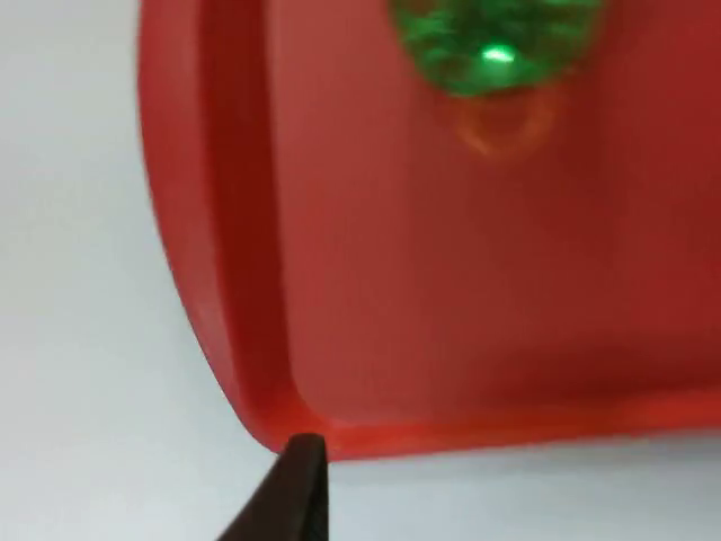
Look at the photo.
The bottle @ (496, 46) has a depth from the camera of 20 centimetres.
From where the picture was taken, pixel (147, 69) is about 22 centimetres away.
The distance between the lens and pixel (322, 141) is 23 centimetres.
